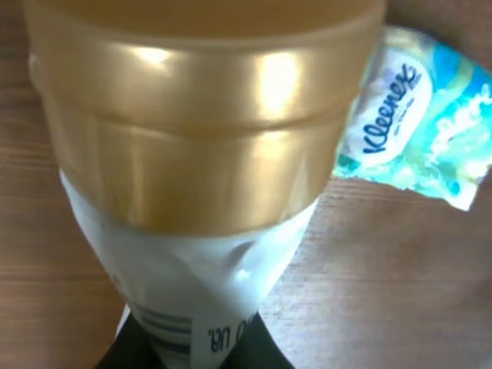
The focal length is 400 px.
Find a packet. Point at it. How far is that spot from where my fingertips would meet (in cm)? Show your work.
Where the fingertips would meet: at (194, 291), depth ≈ 9.5 cm
Packet: at (438, 116), depth ≈ 14.0 cm
Forward = object depth - fingertip depth = 14.0 - 9.5 = 4.5 cm
Right of the fingertips ≈ 8.6 cm
Down from the fingertips ≈ -4.6 cm
Straight-line distance = sqrt(forward^2 + right^2 + down^2) = sqrt(4.5^2 + 8.6^2 + (-4.6)^2) = 10.7 cm
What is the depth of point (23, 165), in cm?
13.7
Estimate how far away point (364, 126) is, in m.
0.140
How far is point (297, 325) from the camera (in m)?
0.198
